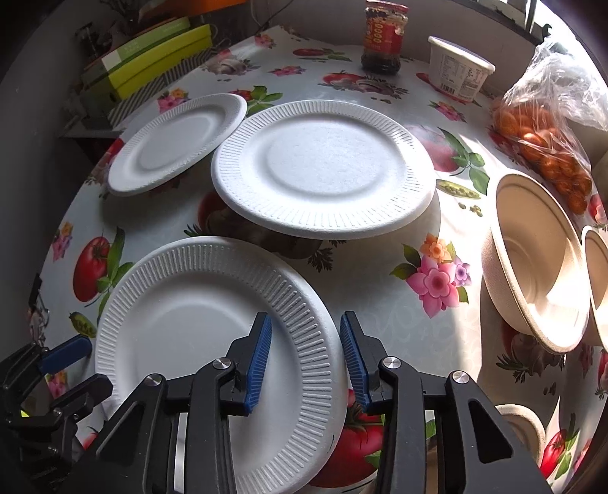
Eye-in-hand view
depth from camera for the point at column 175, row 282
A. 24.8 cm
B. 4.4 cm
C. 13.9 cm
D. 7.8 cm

C.

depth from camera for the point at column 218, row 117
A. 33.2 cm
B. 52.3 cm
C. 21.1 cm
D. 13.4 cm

C.

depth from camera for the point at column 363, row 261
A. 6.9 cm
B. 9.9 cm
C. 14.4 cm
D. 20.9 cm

C.

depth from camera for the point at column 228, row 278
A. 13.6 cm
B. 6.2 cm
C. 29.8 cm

A.

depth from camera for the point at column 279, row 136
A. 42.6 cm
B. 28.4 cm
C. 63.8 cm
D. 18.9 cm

D.

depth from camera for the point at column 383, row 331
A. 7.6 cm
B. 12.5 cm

B.

